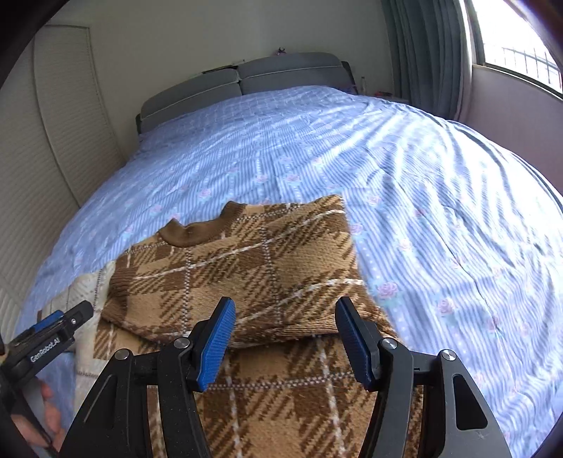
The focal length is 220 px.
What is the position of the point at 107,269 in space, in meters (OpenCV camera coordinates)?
(-0.281, 0.043, 0.256)

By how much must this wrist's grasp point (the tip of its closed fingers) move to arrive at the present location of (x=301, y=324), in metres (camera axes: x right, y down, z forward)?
(0.011, 0.024, 0.023)

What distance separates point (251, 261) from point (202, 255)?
0.225 ft

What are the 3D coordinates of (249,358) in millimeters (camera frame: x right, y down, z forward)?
(-30, 97, 161)

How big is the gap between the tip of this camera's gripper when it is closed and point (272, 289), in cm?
6.0

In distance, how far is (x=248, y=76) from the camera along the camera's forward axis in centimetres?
133.6

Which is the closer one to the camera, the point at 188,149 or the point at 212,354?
the point at 212,354

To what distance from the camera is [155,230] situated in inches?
12.10

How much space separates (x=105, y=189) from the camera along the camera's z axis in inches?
26.55

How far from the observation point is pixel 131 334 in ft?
0.605

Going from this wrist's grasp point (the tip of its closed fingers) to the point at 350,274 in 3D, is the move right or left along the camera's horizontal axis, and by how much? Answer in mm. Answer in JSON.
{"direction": "right", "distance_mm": 54}

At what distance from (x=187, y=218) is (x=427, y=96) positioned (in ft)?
6.803

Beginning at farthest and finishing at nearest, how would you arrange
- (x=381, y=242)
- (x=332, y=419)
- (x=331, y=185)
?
(x=331, y=185) > (x=381, y=242) > (x=332, y=419)

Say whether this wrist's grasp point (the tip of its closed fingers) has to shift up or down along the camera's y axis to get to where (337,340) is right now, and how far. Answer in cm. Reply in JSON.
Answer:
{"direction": "down", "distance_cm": 4.2}

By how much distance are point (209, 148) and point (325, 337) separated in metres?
0.602

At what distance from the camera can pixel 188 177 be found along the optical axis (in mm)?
439

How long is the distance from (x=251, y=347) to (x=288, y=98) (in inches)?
51.61

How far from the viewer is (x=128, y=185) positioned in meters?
0.543

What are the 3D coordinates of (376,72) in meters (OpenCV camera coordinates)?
(0.926, -1.714, 1.540)

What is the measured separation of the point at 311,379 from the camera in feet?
0.466

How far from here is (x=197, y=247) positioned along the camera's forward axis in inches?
10.11

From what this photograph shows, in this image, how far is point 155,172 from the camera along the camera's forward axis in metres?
0.562

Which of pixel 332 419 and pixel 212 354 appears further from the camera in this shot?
pixel 332 419

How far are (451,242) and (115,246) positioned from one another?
50.6 centimetres

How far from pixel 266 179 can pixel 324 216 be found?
176 mm

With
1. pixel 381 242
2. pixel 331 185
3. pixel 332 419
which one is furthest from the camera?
pixel 331 185
